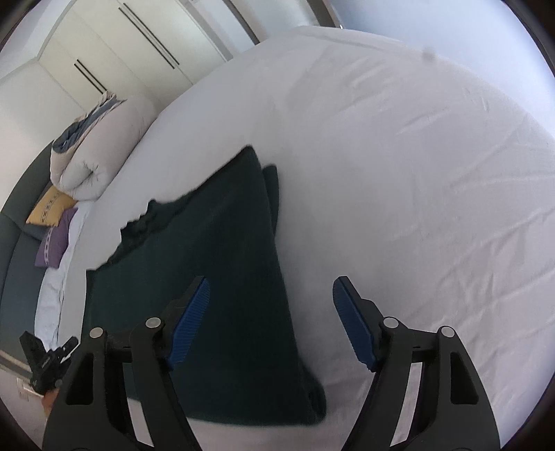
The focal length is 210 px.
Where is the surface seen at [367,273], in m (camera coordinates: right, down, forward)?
(0.055, 0.029, 0.113)

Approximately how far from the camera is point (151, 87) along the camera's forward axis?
5.140 feet

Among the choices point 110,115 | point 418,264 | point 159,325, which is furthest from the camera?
point 110,115

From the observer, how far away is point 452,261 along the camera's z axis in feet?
0.29

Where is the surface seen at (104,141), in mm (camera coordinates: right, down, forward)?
(-833, -407, 752)

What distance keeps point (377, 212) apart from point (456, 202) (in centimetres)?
5.9

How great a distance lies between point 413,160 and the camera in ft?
0.43

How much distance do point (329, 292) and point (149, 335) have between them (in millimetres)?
97

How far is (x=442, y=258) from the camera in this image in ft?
0.30

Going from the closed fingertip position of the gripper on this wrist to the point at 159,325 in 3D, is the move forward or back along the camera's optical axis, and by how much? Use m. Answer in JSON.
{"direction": "back", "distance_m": 0.061}

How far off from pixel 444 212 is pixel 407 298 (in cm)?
6.1

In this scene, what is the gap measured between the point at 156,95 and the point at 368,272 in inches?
94.16

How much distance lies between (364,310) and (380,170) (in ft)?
0.36

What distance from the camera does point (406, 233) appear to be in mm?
112

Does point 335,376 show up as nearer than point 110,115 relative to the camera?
Yes

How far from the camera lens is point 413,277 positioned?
0.320 feet

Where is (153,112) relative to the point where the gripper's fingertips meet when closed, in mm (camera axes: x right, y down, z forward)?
(-753, -734, 923)

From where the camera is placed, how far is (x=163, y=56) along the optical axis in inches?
52.63

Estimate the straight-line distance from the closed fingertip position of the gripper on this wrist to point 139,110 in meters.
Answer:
1.33

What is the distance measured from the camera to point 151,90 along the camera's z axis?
5.234 feet

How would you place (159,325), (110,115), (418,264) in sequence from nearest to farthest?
(159,325) < (418,264) < (110,115)

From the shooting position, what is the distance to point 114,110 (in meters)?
0.83

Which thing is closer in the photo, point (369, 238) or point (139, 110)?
point (369, 238)

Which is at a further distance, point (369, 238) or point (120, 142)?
point (120, 142)

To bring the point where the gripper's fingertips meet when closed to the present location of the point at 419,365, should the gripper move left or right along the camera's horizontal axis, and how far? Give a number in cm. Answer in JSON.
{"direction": "right", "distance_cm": 7.3}

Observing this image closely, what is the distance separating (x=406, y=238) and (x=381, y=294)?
37 mm

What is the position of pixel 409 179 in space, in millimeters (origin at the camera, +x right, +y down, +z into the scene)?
(97, -32, 128)
